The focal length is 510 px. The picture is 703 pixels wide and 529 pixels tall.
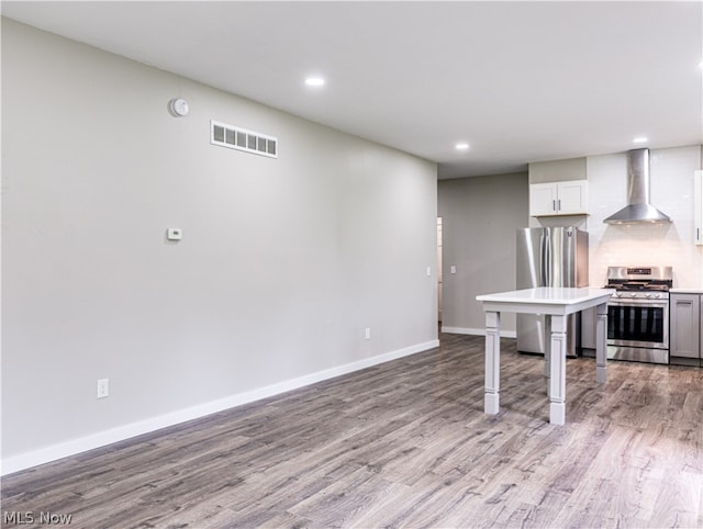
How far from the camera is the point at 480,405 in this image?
4.19 metres

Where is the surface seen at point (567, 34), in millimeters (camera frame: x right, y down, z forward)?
(1312, -1399, 3094)

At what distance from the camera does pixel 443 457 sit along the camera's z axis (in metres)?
3.11

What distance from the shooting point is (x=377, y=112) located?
4738 millimetres

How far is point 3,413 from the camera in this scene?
2.83 meters

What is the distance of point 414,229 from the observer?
6.69 m

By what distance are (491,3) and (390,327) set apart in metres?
4.11

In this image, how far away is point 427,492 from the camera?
2625 mm

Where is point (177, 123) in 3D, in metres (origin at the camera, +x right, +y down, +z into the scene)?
(-1.29, -1.05, 3.77)

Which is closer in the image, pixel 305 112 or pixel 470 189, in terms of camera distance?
pixel 305 112

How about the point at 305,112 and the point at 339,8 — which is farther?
the point at 305,112

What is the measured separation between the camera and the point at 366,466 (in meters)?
2.96

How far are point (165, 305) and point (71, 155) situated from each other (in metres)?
1.17

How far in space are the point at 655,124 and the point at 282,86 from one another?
3.75 meters

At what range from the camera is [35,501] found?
2520 mm

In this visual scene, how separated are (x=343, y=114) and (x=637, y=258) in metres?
4.22

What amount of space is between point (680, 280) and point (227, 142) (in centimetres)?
550

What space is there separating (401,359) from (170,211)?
3.50m

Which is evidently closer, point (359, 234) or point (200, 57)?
point (200, 57)

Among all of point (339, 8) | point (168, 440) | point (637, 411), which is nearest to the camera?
point (339, 8)

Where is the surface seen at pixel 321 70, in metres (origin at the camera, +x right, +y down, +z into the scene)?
(-0.22, -1.41, 3.71)

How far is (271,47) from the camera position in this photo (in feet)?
10.8

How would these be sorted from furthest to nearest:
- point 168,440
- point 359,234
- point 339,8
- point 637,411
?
point 359,234 → point 637,411 → point 168,440 → point 339,8
